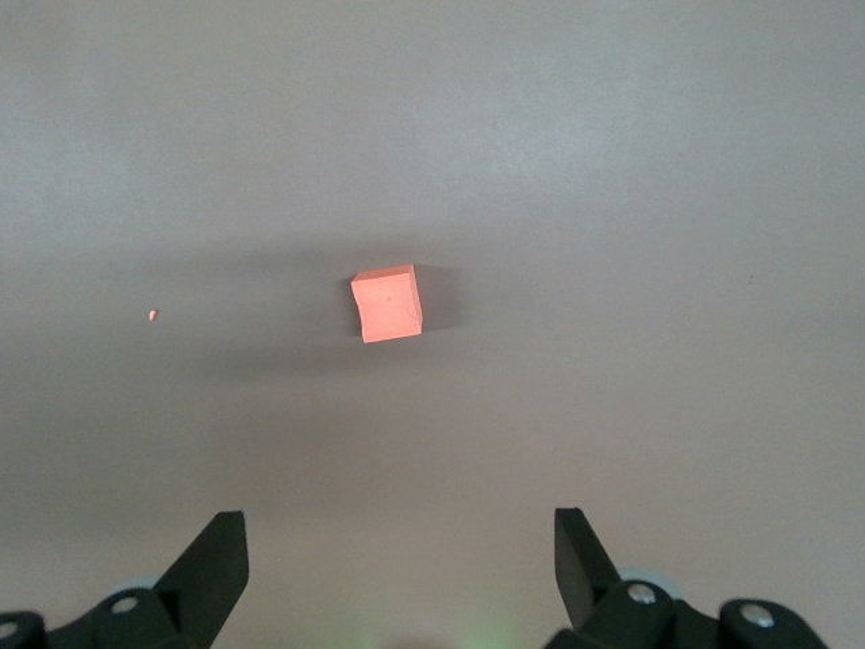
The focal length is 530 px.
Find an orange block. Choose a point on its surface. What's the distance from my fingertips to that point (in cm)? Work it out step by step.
Where the fingertips would meet: pixel (401, 517), depth ≈ 16.4 cm
Orange block: pixel (385, 291), depth ≈ 50.8 cm
Forward = object depth − fingertip depth = 50.8 − 16.4 = 34.4 cm
Right of the fingertips ≈ -3.8 cm
Down from the fingertips ≈ -9.4 cm
Straight-line distance = √(forward² + right² + down²) = √(34.4² + (-3.8)² + (-9.4)²) = 35.9 cm
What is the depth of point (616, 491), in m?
0.624
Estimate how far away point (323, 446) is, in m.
0.619
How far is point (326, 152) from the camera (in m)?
0.531
